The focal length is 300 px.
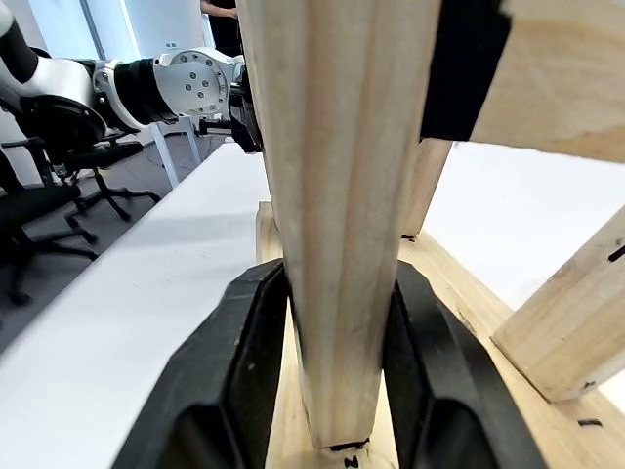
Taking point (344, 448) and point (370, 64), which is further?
point (344, 448)

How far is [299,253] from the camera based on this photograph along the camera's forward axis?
0.064 metres

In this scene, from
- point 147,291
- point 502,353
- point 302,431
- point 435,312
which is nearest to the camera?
point 435,312

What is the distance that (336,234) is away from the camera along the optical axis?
62 millimetres

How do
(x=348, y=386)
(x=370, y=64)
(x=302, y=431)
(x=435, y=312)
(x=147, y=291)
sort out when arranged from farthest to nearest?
(x=147, y=291) > (x=302, y=431) > (x=348, y=386) > (x=435, y=312) > (x=370, y=64)

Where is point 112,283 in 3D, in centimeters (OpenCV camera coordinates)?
(-19.2, 3.2, 27.0)

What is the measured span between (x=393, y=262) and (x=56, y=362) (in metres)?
0.248

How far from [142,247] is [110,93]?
15.7 cm

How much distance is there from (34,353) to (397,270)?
267 mm

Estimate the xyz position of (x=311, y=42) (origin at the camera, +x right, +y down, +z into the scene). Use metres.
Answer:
(-0.002, -0.030, 0.044)

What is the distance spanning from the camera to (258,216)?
0.354 m

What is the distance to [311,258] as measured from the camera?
0.065m

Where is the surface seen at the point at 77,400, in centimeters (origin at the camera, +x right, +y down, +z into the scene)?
(-14.5, 8.9, 17.4)

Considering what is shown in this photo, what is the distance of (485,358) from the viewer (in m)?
0.058

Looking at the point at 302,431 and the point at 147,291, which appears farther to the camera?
the point at 147,291

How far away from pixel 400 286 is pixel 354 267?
0.015 m

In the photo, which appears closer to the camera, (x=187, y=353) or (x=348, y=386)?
(x=187, y=353)

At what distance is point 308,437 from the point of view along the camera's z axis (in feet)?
0.384

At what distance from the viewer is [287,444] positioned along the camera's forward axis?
0.116m

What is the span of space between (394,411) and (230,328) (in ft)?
0.149

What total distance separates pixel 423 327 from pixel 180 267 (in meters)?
0.275

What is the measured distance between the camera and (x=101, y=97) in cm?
29.6

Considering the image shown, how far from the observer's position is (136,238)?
13.38 inches
